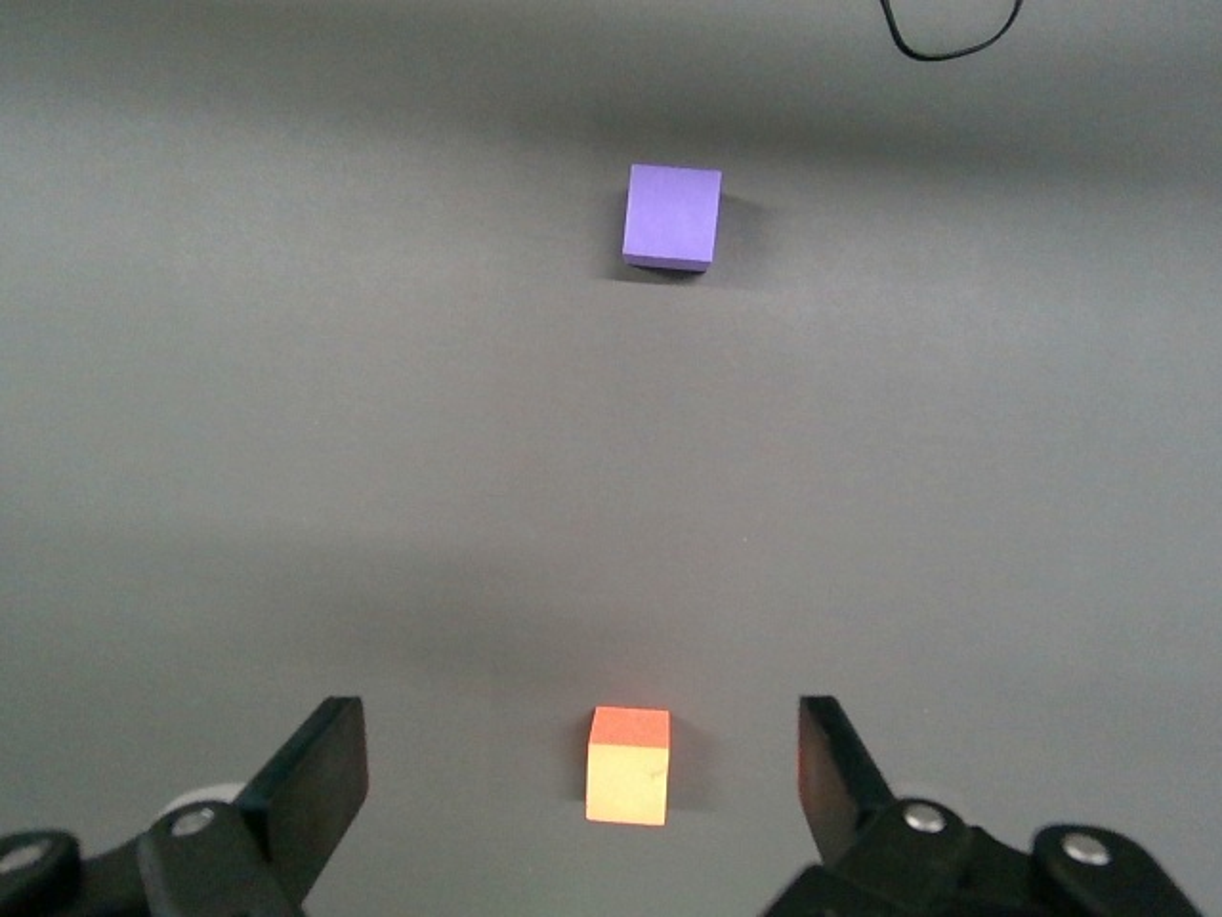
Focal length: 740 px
At a 0.04 m opening, is the orange block at [629, 767] narrow enough for the gripper fingers?
A: No
B: Yes
A
Toward the purple block at [673, 214], does the orange block at [629, 767] need to move up or down in the image?
A: down
B: up
B
